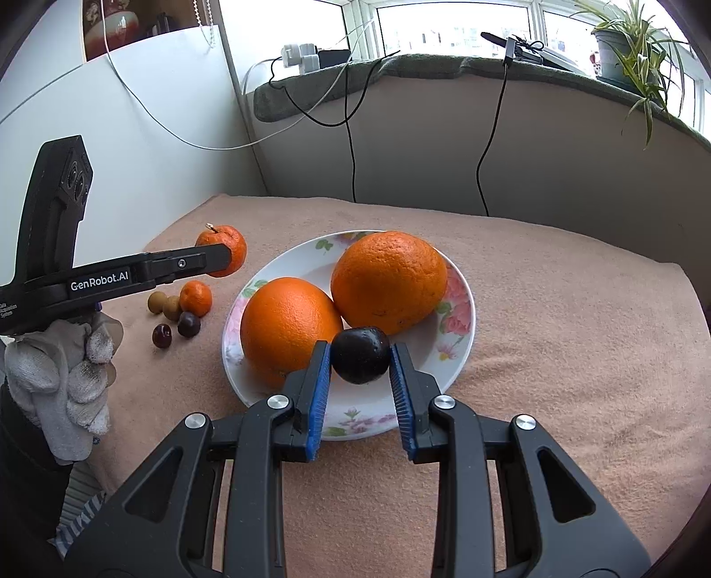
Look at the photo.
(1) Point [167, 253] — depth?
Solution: 13.1 centimeters.
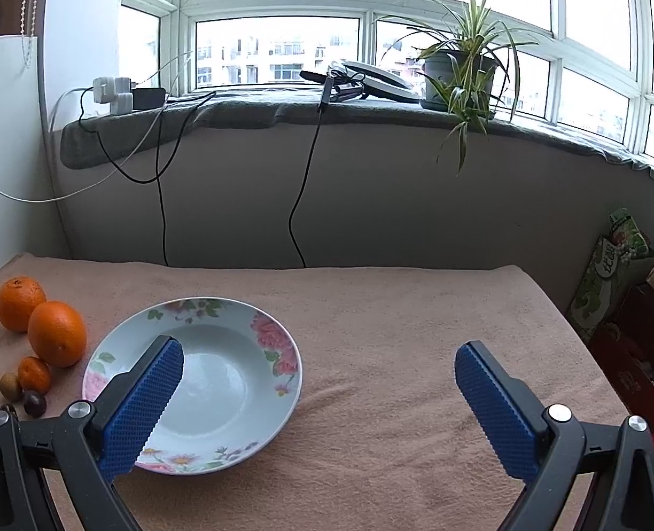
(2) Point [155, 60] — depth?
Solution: 91.1 centimeters.
